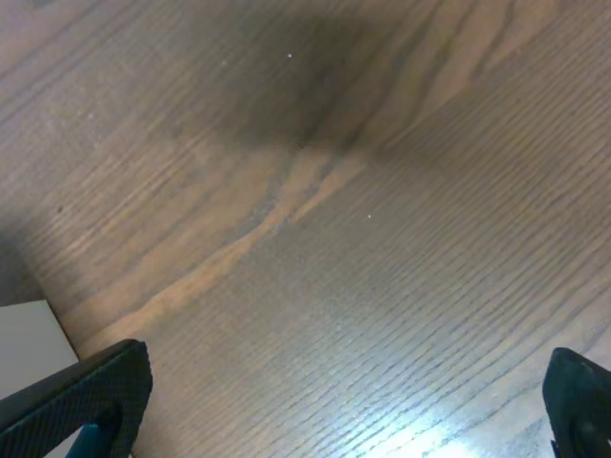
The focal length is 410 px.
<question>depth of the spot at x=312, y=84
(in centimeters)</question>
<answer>Roughly 26.9 cm.</answer>
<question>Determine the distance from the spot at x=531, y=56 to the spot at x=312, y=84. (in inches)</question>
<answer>Looks like 5.4 in.</answer>
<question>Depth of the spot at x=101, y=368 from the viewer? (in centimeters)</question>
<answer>Somewhere near 8.5 cm.</answer>
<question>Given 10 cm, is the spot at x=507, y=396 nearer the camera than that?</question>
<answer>no</answer>
